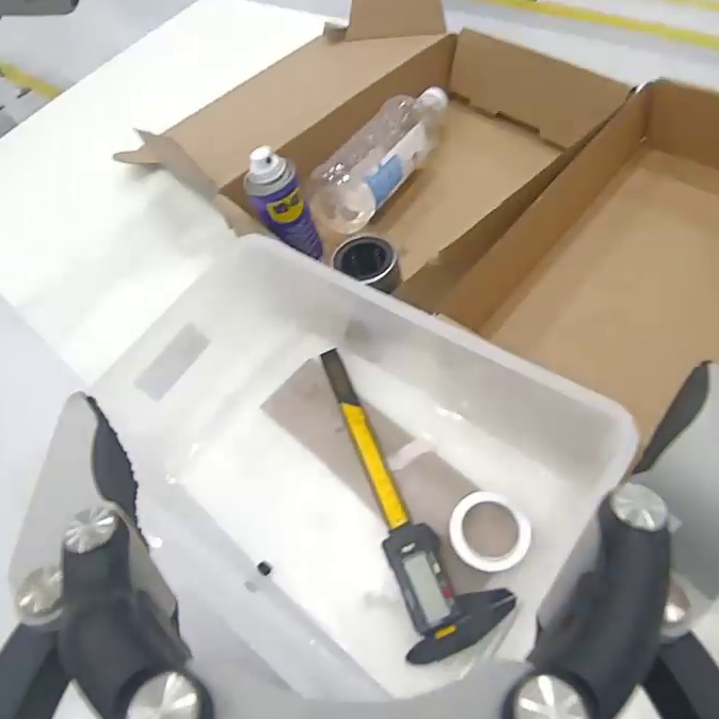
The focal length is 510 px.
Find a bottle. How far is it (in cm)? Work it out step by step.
Position in the image: (381, 156)
Opposite edges: (357, 132), (406, 178)
Apparent size = √((406 - 357)² + (178 - 132)²) = 67 px
True size ≈ 6.5 cm
Distance from the camera = focal length × true size / apparent size = 510 × 6.5 / 67 = 49.5 cm
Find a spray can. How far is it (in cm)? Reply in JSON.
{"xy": [271, 179], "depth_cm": 40.6}
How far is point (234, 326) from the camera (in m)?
0.416
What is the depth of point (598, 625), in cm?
6.9
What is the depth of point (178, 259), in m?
0.533
